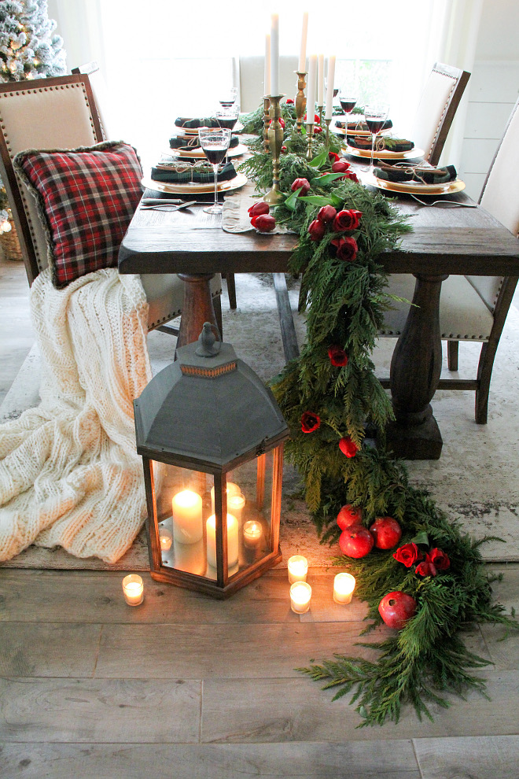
How long would the dark green napkin @ (192, 173) be if I held it up to a ruler?
1: 0.09 metres
2: 0.26 metres
3: 0.44 metres
4: 0.15 metres
Answer: 2
I'd like to know the width of the large metal lantern @ (210, 469).
1: 1.40 metres
2: 0.33 metres
3: 0.68 metres
Answer: 2
teleop here, will the red plaid pillow @ (82, 204) fit between the pads at 0.3 metres open?
1: No
2: Yes
Answer: 1
From this vantage point, how far off is the large metal lantern @ (210, 469)?
1: 4.52 metres
2: 0.95 metres
3: 2.07 metres
4: 0.43 metres
Answer: 3
What's the span of the gold charger plate @ (194, 186) along its longest direction?
1: 0.16 metres
2: 0.32 metres
Answer: 2
